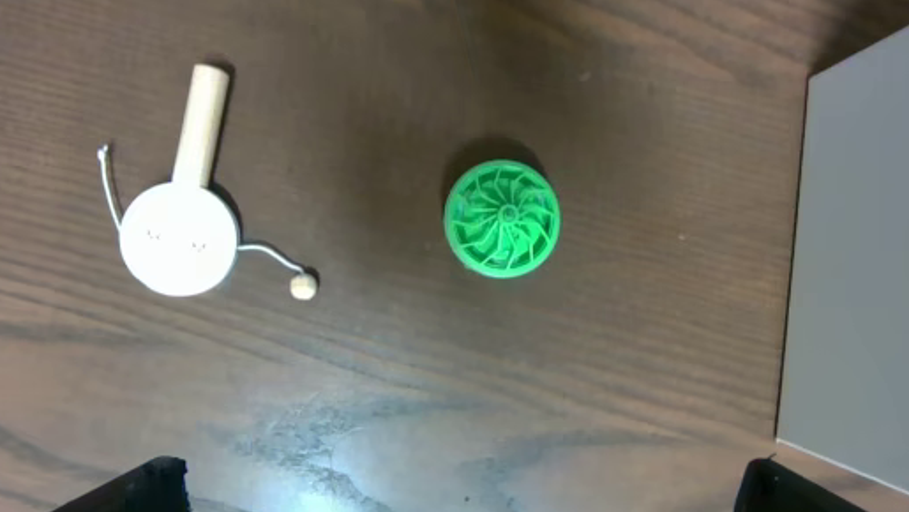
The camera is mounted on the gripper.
From the camera's view, which way should the little rattle drum at pixel (177,225) not be slid if it is meant to get closer to the green spiral disc at pixel (503,207) sideways: right or left? -> left
Suppose the little rattle drum at pixel (177,225) is rotated so it points at the green spiral disc at pixel (503,207). Does it then point left or right in the camera's view? -> right
